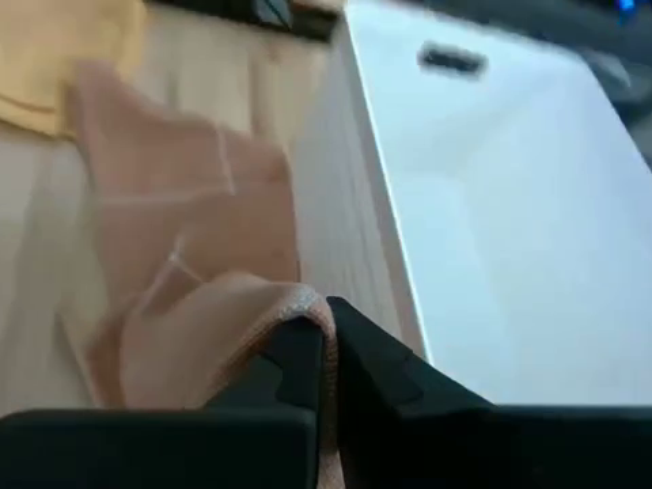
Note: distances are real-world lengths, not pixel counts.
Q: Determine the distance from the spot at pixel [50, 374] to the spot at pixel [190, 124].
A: 312 millimeters
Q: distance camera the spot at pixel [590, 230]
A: Close to 466 millimeters.
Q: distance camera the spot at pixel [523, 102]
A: It's about 525 millimeters away.
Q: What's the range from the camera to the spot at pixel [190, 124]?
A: Roughly 520 millimeters from the viewpoint.
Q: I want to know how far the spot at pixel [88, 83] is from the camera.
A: It's 454 millimeters away.
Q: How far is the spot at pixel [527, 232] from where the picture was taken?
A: The camera is 527 millimeters from the spot at pixel [527, 232].
